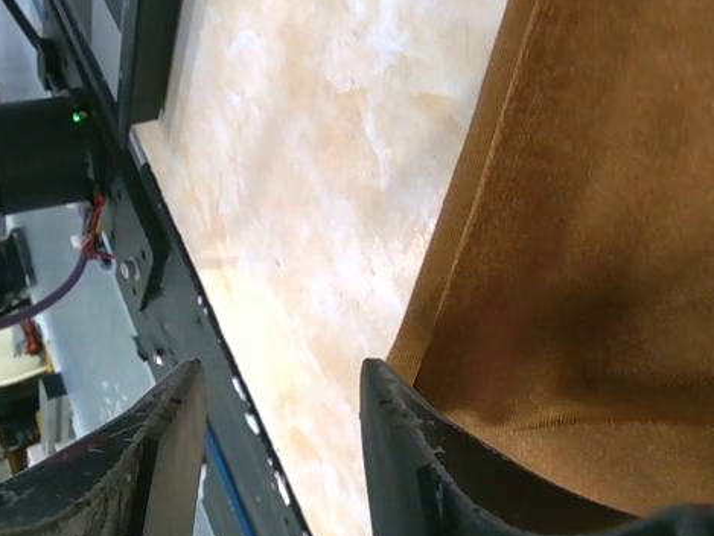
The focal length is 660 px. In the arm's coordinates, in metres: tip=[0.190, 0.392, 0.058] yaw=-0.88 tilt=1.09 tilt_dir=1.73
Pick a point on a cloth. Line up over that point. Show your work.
Cloth: pixel (673, 322)
Going straight down, the gripper lands at: (424, 328)
Gap right in the image ≈ 0.062 m
Gap up in the image ≈ 0.030 m
Image right, in the arm's axes = (cos(yaw), sin(yaw)) = (cos(-0.88), sin(-0.88)) = (0.637, -0.771)
Image up, in the arm's axes = (-sin(yaw), cos(yaw)) = (0.771, 0.637)
Move = gap right × image right + gap up × image up = 0.062 × (0.637, -0.771) + 0.030 × (0.771, 0.637) = (0.063, -0.029) m
Goal = tip + move = (0.190, 0.392) + (0.063, -0.029) = (0.253, 0.363) m
Distance to move = √(0.063² + (-0.029)²) = 0.069 m
Lined up already (within 0.02 m)? 0.069 ≥ 0.02, so no
